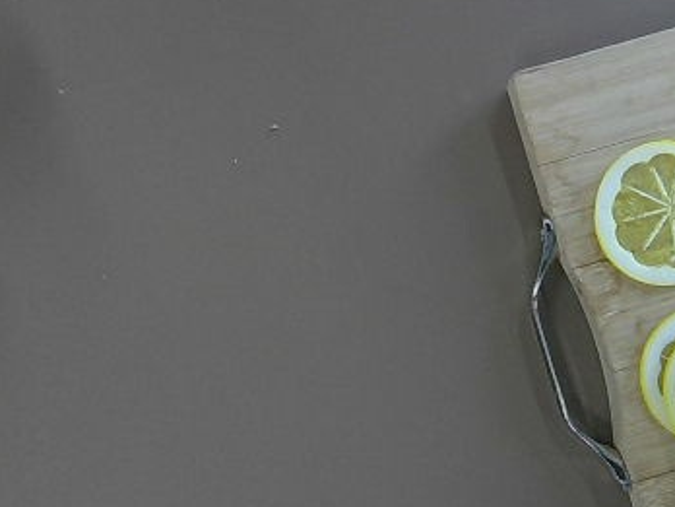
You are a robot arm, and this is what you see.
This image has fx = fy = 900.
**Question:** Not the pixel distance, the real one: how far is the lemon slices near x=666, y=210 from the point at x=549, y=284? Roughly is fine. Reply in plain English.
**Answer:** Estimated: 6 centimetres.

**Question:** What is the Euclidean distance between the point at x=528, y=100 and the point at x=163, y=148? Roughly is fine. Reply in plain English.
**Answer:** About 16 centimetres apart.

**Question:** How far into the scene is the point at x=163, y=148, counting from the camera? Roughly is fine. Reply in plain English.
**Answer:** 39 centimetres from the camera.

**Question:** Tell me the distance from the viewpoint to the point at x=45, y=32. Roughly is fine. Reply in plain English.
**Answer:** About 40 centimetres from the camera.

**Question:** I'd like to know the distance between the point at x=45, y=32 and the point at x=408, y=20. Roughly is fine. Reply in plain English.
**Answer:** Just about 16 centimetres.

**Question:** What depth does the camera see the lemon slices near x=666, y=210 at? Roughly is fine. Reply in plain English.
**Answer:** 36 centimetres or so.

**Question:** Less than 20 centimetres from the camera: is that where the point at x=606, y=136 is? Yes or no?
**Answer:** No

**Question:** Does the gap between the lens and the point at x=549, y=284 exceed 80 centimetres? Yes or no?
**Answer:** No

